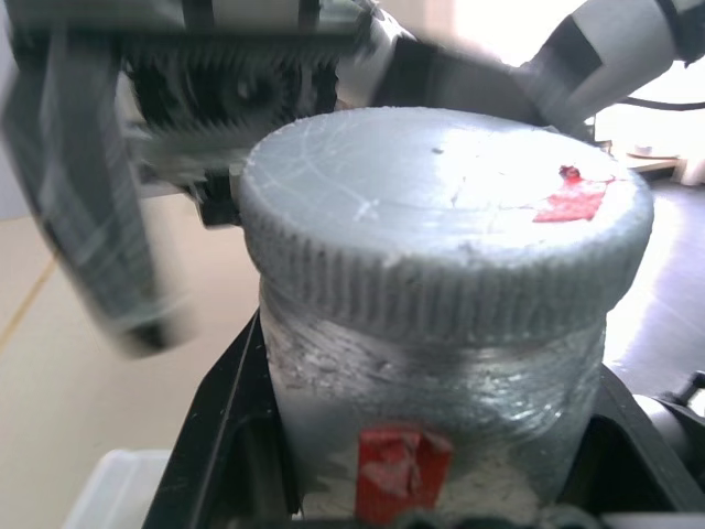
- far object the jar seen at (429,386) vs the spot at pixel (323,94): The spot at pixel (323,94).
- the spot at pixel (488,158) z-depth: 6.0 cm.
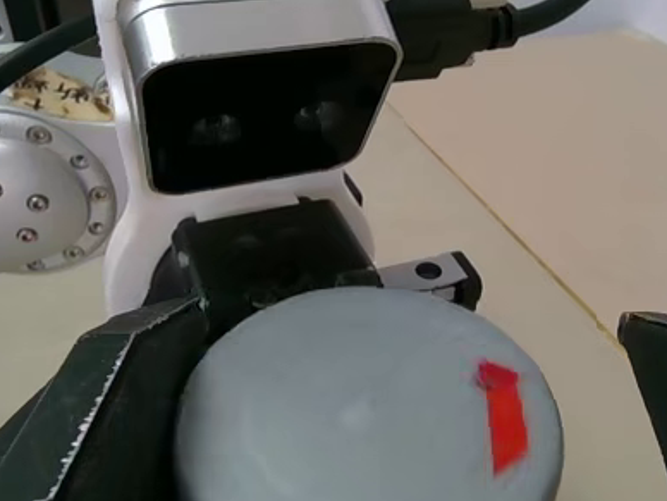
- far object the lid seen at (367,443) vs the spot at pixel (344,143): The spot at pixel (344,143).
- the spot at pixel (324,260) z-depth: 13.8 cm.
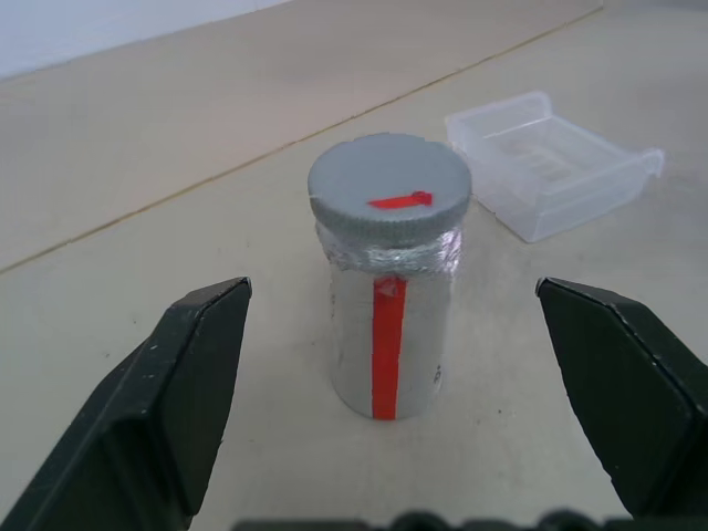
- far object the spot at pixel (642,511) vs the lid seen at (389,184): The lid seen at (389,184).
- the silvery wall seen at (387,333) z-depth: 15.7 cm.
